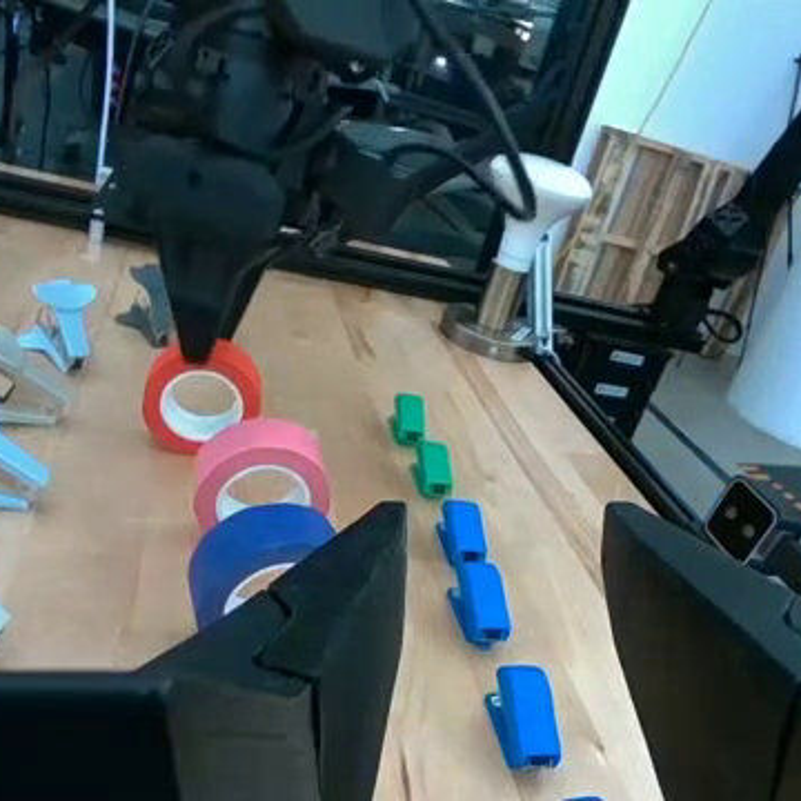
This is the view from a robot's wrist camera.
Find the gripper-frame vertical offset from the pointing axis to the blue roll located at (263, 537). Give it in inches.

2.8 in down

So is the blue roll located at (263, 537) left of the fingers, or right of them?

left

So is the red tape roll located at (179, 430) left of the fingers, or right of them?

left

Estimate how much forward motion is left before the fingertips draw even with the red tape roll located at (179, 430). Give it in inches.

roughly 10.8 in

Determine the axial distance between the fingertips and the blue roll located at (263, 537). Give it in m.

roughly 0.122 m

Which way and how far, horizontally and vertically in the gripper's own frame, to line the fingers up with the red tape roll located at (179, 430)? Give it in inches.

6.0 in to the left, then 3.6 in down

